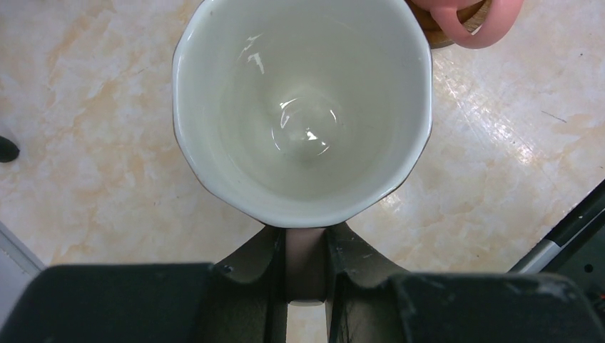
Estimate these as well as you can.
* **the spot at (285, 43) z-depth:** 11.2 cm
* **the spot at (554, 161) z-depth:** 23.0 cm
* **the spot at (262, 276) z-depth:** 7.0 cm
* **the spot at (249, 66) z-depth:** 11.1 cm
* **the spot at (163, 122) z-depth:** 24.3 cm
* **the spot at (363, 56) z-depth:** 10.6 cm
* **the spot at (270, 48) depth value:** 11.2 cm
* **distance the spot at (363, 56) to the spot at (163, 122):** 19.2 cm
